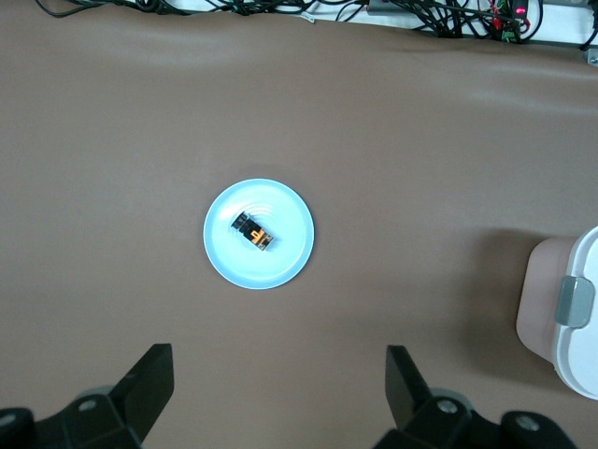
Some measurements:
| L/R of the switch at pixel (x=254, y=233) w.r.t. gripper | left |
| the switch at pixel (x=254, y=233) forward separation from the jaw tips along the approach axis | 42.7 centimetres |
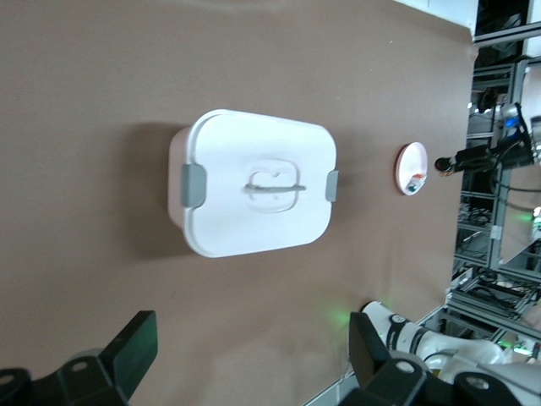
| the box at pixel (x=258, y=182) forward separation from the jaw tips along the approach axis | 40.5 centimetres |
